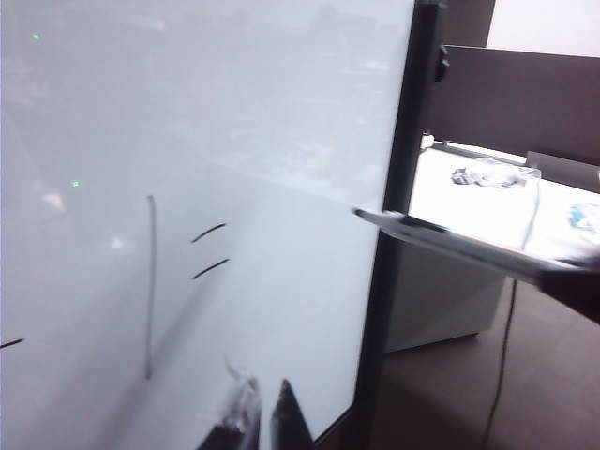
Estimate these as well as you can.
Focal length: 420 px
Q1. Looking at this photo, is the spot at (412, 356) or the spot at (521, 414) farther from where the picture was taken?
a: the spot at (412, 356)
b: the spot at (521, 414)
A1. a

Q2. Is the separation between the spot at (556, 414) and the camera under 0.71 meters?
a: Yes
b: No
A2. b

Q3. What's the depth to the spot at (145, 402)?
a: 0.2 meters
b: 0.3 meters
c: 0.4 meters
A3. b

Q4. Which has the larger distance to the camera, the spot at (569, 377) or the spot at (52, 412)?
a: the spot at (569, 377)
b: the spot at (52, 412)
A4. a

